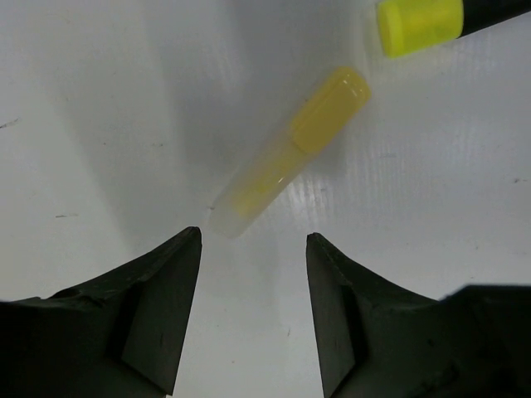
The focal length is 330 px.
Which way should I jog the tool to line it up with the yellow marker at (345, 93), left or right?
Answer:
right
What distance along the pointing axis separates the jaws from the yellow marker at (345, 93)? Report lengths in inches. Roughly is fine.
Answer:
3 inches
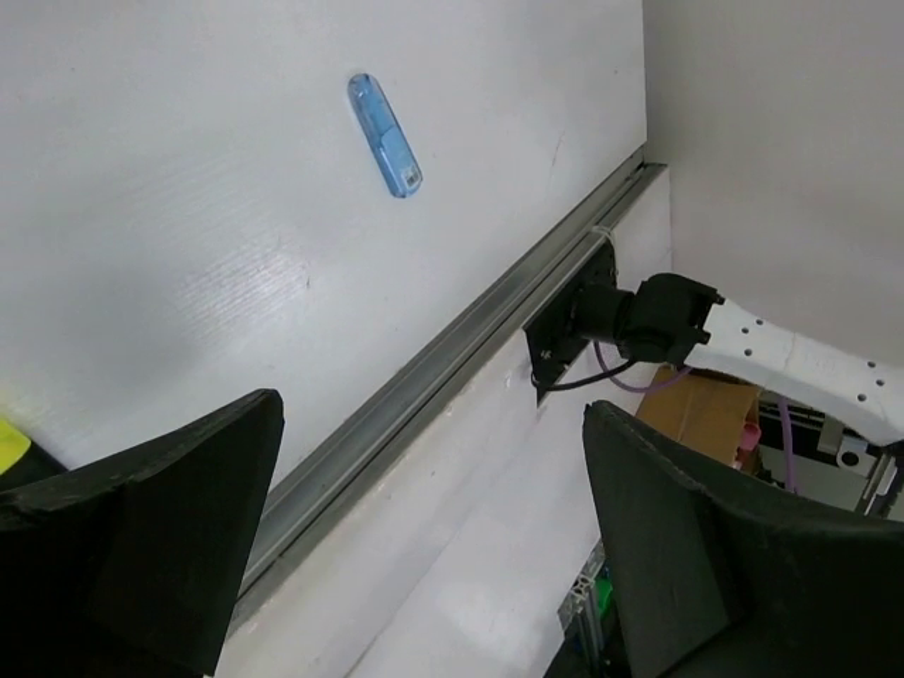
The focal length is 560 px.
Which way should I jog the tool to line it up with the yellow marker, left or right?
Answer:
left
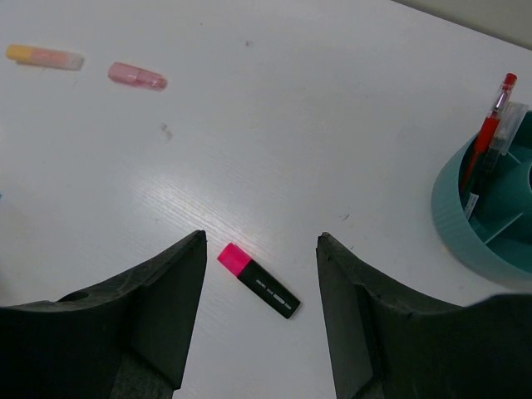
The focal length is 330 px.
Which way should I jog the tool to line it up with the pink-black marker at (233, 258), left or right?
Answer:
left
